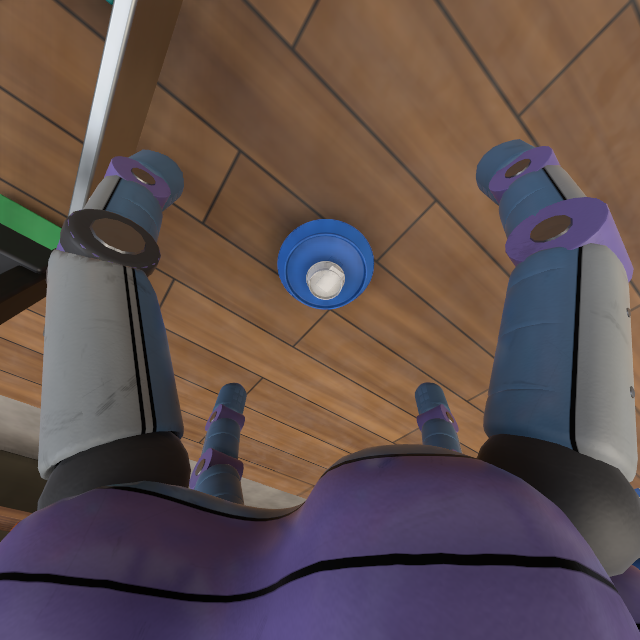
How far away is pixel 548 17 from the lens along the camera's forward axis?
18.6cm

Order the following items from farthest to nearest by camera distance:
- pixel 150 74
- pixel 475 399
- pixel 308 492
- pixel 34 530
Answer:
pixel 308 492 > pixel 475 399 > pixel 150 74 > pixel 34 530

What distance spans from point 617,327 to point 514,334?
0.054ft

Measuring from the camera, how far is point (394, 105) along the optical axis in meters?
0.216

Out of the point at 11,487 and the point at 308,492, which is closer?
the point at 308,492

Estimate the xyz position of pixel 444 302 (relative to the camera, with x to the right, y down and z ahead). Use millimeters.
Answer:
(149, -21, 323)

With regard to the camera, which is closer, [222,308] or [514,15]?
[514,15]

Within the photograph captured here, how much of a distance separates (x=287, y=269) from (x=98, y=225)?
0.190 metres

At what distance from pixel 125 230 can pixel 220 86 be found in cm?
20.8

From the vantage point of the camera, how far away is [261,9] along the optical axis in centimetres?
18.6

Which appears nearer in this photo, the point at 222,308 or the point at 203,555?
the point at 203,555

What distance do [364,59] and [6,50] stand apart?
0.267 m

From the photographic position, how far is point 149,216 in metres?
0.091

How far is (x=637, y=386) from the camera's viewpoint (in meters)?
0.403

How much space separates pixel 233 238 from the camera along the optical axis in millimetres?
282

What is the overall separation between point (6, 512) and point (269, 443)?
2.226 metres

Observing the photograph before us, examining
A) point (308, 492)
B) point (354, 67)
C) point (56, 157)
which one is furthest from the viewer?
point (308, 492)

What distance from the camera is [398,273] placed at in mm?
302

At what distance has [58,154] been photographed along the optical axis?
240 mm

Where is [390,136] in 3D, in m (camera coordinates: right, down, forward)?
(0.060, -0.155, 0.228)

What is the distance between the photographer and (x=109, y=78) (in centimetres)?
15.4

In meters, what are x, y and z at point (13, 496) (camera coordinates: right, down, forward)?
(-2.251, 1.296, 1.980)

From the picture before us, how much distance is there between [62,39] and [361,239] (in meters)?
0.266
